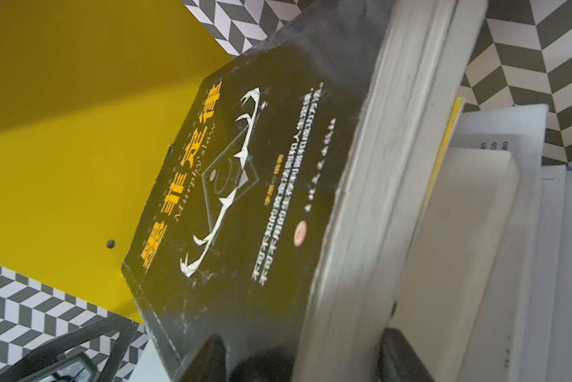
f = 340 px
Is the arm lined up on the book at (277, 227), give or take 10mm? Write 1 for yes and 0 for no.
0
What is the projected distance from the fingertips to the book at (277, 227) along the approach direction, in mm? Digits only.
19
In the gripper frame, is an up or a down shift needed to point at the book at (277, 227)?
up
